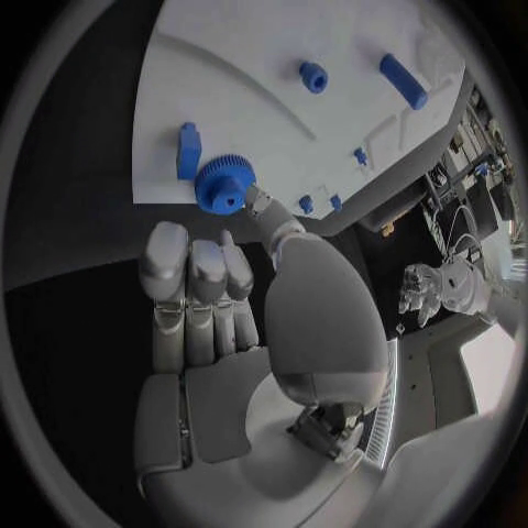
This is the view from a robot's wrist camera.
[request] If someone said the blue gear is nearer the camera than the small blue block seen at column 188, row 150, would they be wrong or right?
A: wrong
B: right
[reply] A
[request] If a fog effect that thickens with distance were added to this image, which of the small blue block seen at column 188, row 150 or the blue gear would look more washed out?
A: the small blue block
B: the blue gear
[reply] B
